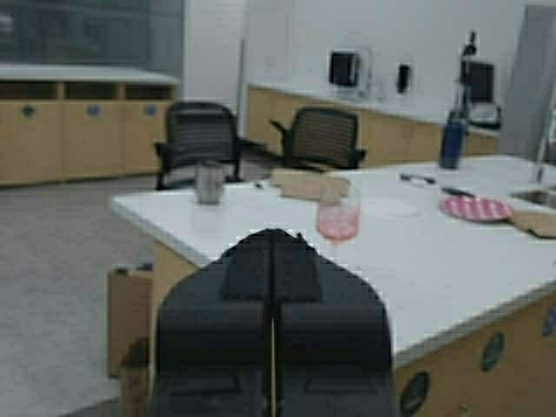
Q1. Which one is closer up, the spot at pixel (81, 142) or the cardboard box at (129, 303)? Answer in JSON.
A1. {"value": "cardboard box at (129, 303)"}

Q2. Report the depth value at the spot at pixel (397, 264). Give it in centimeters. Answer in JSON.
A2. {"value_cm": 123.5}

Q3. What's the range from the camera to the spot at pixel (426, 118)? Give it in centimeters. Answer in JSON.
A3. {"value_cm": 431.4}

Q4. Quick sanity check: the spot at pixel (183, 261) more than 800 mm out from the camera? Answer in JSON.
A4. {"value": true}

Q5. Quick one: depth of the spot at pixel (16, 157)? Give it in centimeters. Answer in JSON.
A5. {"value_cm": 383.8}

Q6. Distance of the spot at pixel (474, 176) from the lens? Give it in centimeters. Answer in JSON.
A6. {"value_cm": 219.1}

